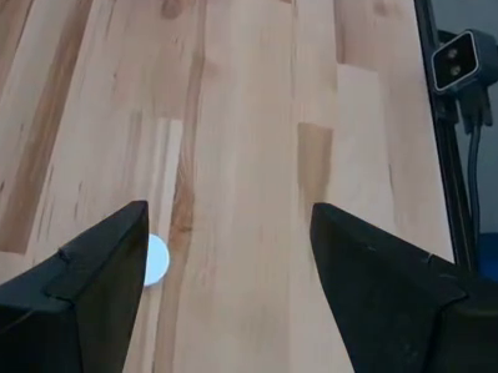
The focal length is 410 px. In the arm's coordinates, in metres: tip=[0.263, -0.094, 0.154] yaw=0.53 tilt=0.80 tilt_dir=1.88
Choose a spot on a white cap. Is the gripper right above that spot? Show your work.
White cap: at (157, 258)
Going straight down, the gripper lands at: (159, 287)
Gap right in the image ~ -0.009 m
Gap up in the image ~ 0.008 m
Image right, in the arm's axes = (cos(yaw), sin(yaw)) = (cos(0.53), sin(0.53)) = (0.863, 0.506)
Image up, in the arm's axes = (-sin(yaw), cos(yaw)) = (-0.506, 0.863)
Move = gap right * image right + gap up * image up = -0.009 * (0.863, 0.506) + 0.008 * (-0.506, 0.863) = (-0.012, 0.002) m
Target = tip + move = (0.263, -0.094) + (-0.012, 0.002) = (0.251, -0.092) m
Distance to move = sqrt((-0.012)**2 + 0.002**2) = 0.012 m
Lined up (within 0.02 m)? 0.012 < 0.02, so yes
